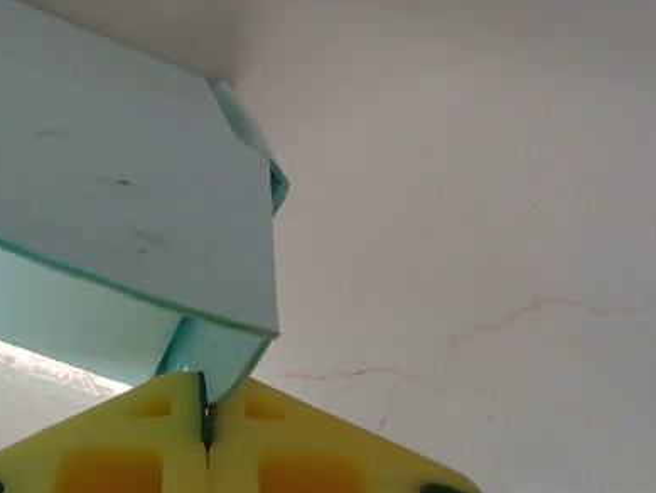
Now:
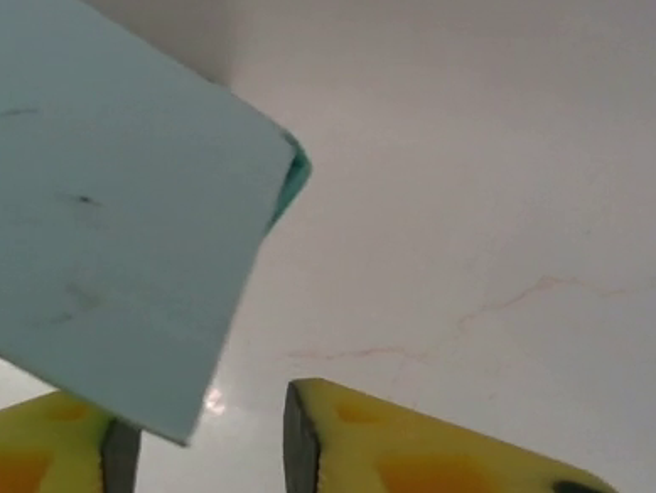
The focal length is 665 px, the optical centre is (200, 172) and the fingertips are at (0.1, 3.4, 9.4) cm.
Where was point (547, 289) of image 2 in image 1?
[538, 310]
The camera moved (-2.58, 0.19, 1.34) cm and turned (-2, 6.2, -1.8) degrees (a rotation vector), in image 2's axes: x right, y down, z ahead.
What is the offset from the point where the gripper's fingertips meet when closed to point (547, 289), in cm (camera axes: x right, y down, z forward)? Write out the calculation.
Match in image 1: (538, 310)
Lens distortion: small
With the camera's turn undone = (538, 310) rotated by (2, -6.2, 1.8) degrees = (446, 289)
Disparity in x = 446 - 547 = -101 px
Pixels from centre = 446 - 200 = 246 px
Depth = (focal length * move right - pixels from centre * move ahead) / disparity = (665 * (-2.58) - 246 * 1.34) / (-101) = (-1715.7 - 329.64) / (-101) = -2045.34 / (-101) = 20.3 cm
Right of the camera = (x - centre x) * depth / focal length = (547 - 200) * 20.3 / 665 = 10.6 cm
Down from the camera = (y - centre y) * depth / focal length = (289 - 172) * 20.3 / 665 = 3.6 cm
From the fingertips = (right, down, depth) - fingertips = (10.6, 3.6, 20.3) - (0.1, 3.4, 9.4) = (10.5, 0.2, 10.9) cm
Between the fingers? no
